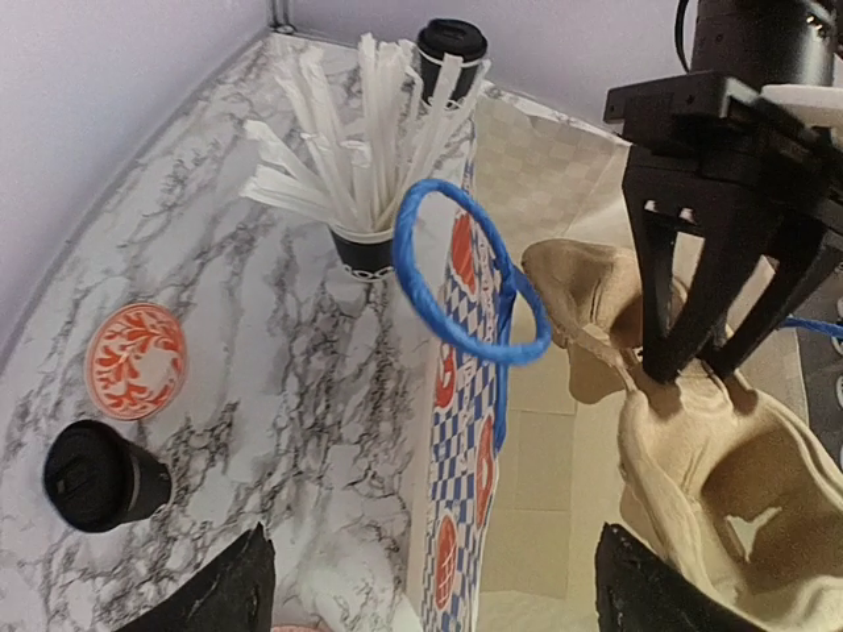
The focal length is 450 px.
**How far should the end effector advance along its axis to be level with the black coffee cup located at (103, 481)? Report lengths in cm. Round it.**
12 centimetres

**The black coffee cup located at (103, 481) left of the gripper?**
Yes

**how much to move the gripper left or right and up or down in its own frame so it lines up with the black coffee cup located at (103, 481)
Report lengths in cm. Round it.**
Left: 24 centimetres / down: 12 centimetres

